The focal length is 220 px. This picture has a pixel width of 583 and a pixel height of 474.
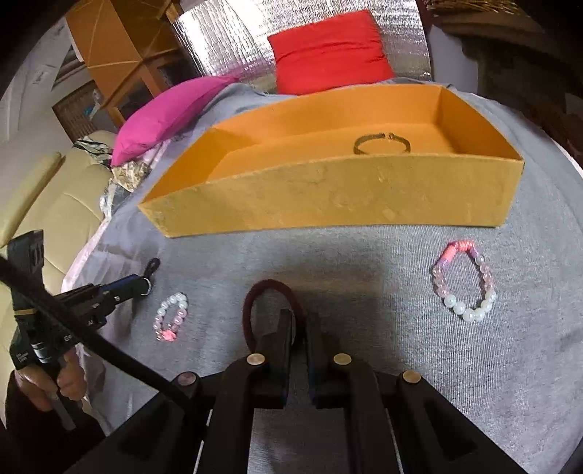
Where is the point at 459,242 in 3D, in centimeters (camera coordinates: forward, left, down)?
(12.4, -11.3, -1.0)

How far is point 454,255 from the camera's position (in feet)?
0.41

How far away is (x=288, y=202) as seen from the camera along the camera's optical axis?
162 mm

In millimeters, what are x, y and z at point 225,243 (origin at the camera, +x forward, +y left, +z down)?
(206, 66, -13)

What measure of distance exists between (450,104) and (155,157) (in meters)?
0.78

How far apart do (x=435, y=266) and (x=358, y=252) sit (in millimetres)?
55

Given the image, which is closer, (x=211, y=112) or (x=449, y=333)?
(x=449, y=333)

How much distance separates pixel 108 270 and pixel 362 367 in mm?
408

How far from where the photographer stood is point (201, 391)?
0.06 m

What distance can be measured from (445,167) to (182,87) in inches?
28.82

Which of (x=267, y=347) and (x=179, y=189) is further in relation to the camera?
(x=179, y=189)

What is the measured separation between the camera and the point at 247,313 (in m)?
0.15

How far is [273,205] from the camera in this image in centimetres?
16.8

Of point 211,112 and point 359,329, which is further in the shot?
point 211,112

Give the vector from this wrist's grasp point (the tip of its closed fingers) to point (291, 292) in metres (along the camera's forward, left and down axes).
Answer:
(0.019, 0.004, -0.013)

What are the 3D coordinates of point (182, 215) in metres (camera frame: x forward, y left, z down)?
(0.207, 0.116, -0.043)

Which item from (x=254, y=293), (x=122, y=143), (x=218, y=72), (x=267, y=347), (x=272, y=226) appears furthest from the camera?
(x=218, y=72)

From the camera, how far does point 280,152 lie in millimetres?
282

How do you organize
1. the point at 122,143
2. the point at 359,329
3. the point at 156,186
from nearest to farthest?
the point at 359,329 → the point at 156,186 → the point at 122,143

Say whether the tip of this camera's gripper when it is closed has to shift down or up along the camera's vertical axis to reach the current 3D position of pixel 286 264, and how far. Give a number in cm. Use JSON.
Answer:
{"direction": "up", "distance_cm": 3.1}

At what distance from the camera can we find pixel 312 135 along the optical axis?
0.29 m

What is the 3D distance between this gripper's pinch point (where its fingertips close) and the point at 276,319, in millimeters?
19

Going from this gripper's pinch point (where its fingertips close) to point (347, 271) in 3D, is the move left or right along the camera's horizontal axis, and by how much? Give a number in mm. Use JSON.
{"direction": "right", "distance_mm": 33}

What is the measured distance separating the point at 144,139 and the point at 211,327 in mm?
531

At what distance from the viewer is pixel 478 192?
0.344ft

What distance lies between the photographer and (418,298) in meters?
0.12

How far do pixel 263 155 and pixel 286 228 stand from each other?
16.7 cm
